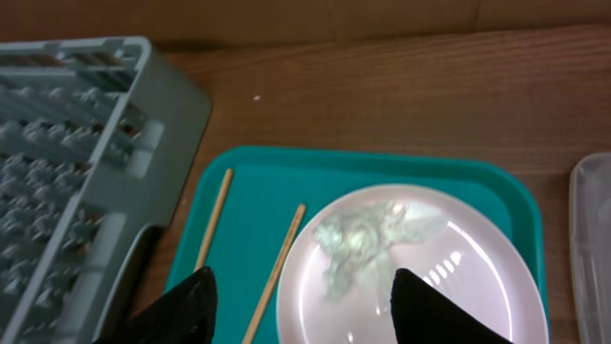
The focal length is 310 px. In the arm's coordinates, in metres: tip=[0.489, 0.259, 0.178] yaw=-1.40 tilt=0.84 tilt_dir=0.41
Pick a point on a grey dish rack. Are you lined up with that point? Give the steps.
Grey dish rack: at (83, 201)
Going straight down, the gripper lands at: (359, 290)
Offset right in the image ≈ -0.212 m
Offset up in the image ≈ 0.067 m
Image right, in the arm's axes = (cos(yaw), sin(yaw)) = (cos(-1.40), sin(-1.40)) = (0.170, -0.985)
Image up, in the arm's axes = (-sin(yaw), cos(yaw)) = (0.985, 0.170)
Move = offset right × image right + offset up × image up = -0.212 × (0.170, -0.985) + 0.067 × (0.985, 0.170) = (0.030, 0.220) m
Target = tip + move = (0.489, 0.259) + (0.030, 0.220) = (0.519, 0.479) m
Distance to move = √(0.030² + 0.220²) = 0.222 m
Lined up (within 0.02 m)? 0.222 ≥ 0.02, so no
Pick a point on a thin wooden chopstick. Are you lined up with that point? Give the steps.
Thin wooden chopstick: at (284, 248)
Going straight down, the gripper lands at: (359, 290)
Offset right in the image ≈ -0.066 m
Offset up in the image ≈ 0.036 m
Image right, in the arm's axes = (cos(yaw), sin(yaw)) = (cos(-1.40), sin(-1.40)) = (0.170, -0.985)
Image up, in the arm's axes = (-sin(yaw), cos(yaw)) = (0.985, 0.170)
Move = offset right × image right + offset up × image up = -0.066 × (0.170, -0.985) + 0.036 × (0.985, 0.170) = (0.024, 0.071) m
Target = tip + move = (0.489, 0.259) + (0.024, 0.071) = (0.513, 0.330) m
Distance to move = √(0.024² + 0.071²) = 0.075 m
Lined up (within 0.02 m)? 0.075 ≥ 0.02, so no
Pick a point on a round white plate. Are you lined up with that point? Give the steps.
Round white plate: at (468, 262)
Going straight down, the gripper lands at: (359, 290)
Offset right in the image ≈ 0.084 m
Offset up in the image ≈ 0.020 m
Image right, in the arm's axes = (cos(yaw), sin(yaw)) = (cos(-1.40), sin(-1.40)) = (0.170, -0.985)
Image up, in the arm's axes = (-sin(yaw), cos(yaw)) = (0.985, 0.170)
Move = offset right × image right + offset up × image up = 0.084 × (0.170, -0.985) + 0.020 × (0.985, 0.170) = (0.034, -0.079) m
Target = tip + move = (0.489, 0.259) + (0.034, -0.079) = (0.523, 0.180) m
Distance to move = √(0.034² + (-0.079)²) = 0.086 m
Lined up (within 0.02 m)? 0.086 ≥ 0.02, so no
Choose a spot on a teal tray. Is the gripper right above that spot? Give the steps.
Teal tray: at (284, 177)
Going straight down, the gripper lands at: (359, 290)
Offset right in the image ≈ -0.069 m
Offset up in the image ≈ 0.107 m
Image right, in the arm's axes = (cos(yaw), sin(yaw)) = (cos(-1.40), sin(-1.40)) = (0.170, -0.985)
Image up, in the arm's axes = (-sin(yaw), cos(yaw)) = (0.985, 0.170)
Move = offset right × image right + offset up × image up = -0.069 × (0.170, -0.985) + 0.107 × (0.985, 0.170) = (0.094, 0.086) m
Target = tip + move = (0.489, 0.259) + (0.094, 0.086) = (0.583, 0.345) m
Distance to move = √(0.094² + 0.086²) = 0.127 m
Lined up (within 0.02 m)? 0.127 ≥ 0.02, so no
